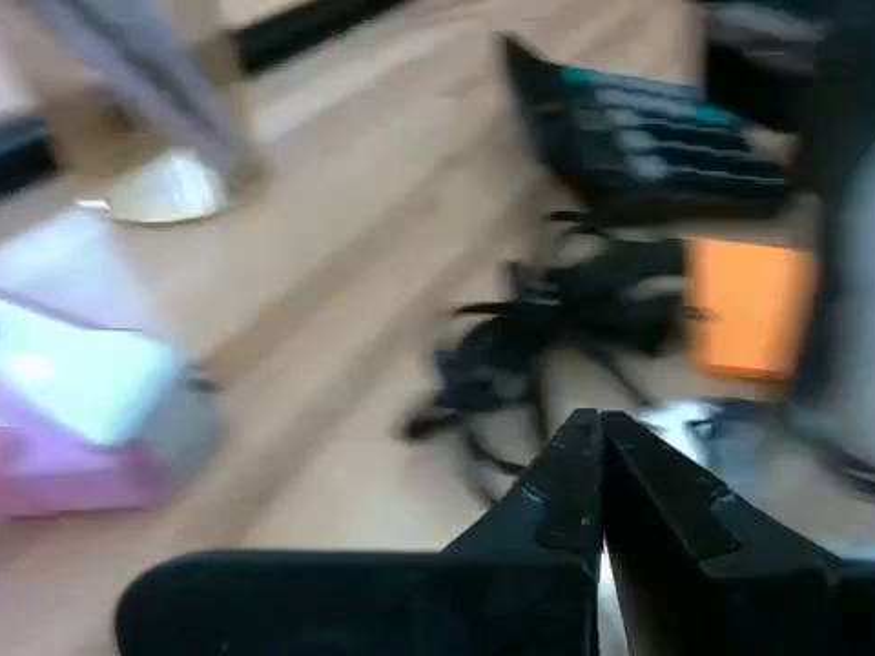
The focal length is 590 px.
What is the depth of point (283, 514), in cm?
17.0
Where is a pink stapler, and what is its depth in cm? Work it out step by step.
Location: (77, 418)
Endpoints: (77, 321), (77, 509)
Apparent size = 509 - 321 = 188 px
Real size ≈ 5.2 cm
Distance from the camera = focal length * real size / apparent size = 590 * 5.2 / 188 = 16.3 cm
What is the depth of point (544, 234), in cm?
26.4
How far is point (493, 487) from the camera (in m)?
0.180
